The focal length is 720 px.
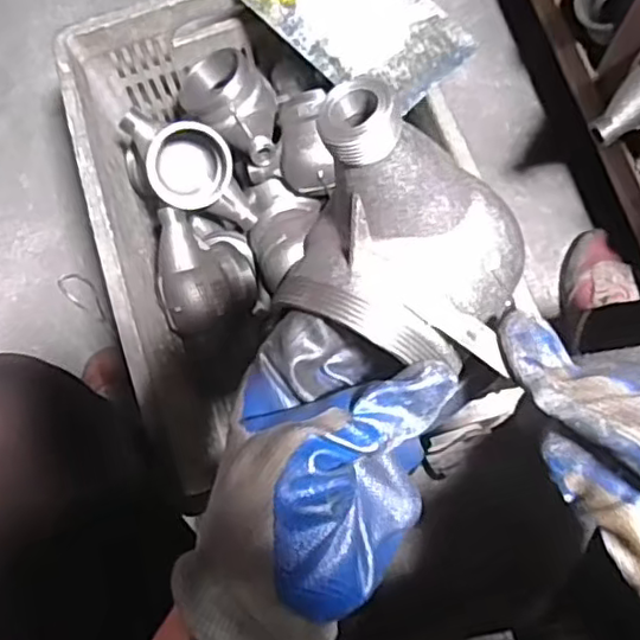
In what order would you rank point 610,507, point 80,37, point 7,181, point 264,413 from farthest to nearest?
point 7,181 → point 80,37 → point 264,413 → point 610,507

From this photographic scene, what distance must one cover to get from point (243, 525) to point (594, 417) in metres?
0.120

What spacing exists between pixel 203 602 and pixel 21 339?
692mm

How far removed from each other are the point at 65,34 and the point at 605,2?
557mm

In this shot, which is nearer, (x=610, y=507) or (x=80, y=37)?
(x=610, y=507)

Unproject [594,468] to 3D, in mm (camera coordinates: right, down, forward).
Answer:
(91, 50, 247)

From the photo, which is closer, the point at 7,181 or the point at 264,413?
the point at 264,413

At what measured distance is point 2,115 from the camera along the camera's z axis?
95.9 cm

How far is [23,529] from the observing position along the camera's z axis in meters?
0.367

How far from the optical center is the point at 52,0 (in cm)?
100.5

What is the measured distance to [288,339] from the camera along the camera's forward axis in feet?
0.874

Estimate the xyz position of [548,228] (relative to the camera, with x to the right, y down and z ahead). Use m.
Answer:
(0.275, -0.112, 0.895)

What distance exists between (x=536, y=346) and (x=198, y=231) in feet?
1.902

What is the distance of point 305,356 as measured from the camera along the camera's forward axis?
10.45 inches

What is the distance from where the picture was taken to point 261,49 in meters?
0.796

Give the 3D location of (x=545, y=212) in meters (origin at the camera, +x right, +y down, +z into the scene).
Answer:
(0.273, -0.131, 0.899)

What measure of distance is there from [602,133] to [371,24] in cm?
23.0

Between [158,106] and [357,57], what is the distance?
25.7cm

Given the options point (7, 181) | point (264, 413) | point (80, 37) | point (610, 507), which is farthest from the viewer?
point (7, 181)

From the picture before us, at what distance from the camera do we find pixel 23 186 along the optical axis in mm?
925

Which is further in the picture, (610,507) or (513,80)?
(513,80)

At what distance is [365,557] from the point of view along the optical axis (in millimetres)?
268

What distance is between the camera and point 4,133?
950 mm
